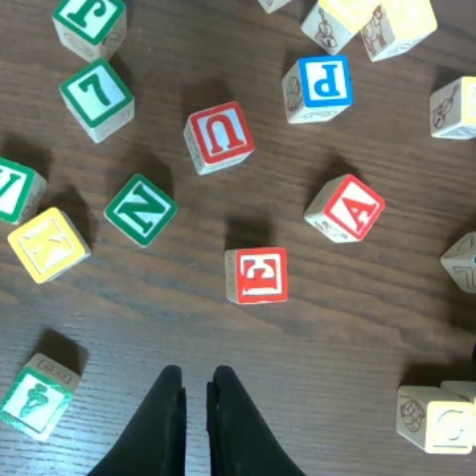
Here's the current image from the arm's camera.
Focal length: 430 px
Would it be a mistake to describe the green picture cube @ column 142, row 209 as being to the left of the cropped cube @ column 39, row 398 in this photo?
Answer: Yes
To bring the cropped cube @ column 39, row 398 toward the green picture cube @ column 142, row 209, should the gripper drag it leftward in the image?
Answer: No
